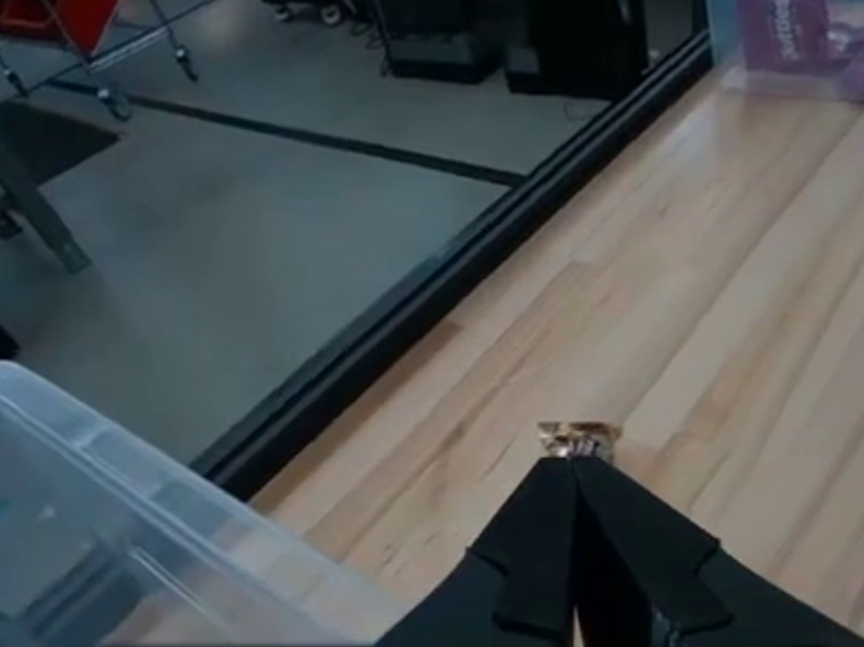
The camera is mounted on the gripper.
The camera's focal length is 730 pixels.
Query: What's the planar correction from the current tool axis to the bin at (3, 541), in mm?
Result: 172 millimeters to the left / 79 millimeters down
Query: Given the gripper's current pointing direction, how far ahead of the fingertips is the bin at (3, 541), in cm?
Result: 10.4 centimeters
